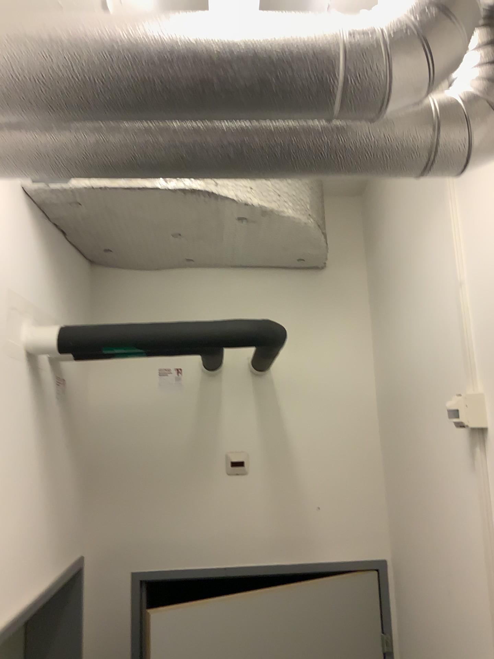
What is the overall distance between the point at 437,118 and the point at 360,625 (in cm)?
189

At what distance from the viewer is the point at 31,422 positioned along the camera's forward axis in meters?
1.55

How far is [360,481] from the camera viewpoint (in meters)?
2.24

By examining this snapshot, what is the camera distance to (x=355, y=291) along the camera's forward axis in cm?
240

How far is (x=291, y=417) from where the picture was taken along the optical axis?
2266mm

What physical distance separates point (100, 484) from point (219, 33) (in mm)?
1832

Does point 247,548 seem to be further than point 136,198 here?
Yes

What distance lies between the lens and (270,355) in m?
1.65

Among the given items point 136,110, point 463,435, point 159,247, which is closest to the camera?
point 136,110

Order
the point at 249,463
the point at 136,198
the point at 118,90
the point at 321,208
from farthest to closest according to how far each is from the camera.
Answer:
the point at 321,208 > the point at 249,463 > the point at 136,198 > the point at 118,90

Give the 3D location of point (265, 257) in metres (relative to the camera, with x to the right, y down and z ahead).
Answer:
(0.08, -0.26, 2.23)

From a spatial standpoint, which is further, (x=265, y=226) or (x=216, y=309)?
(x=216, y=309)

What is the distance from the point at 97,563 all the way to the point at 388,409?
1261 mm

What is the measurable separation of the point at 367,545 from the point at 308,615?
371 millimetres

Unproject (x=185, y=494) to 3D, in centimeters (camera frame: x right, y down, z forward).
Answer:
(-24, 68, 217)

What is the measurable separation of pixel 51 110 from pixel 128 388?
60.6 inches

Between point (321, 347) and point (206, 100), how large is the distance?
5.49 ft

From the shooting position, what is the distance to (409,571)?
192cm

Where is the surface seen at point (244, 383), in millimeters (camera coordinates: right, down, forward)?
(-6, 252, 2262)

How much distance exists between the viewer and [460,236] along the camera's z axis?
1442 millimetres

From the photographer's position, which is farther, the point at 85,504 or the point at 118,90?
the point at 85,504

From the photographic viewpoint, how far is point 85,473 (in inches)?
85.0

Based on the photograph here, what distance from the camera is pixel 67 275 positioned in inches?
76.6
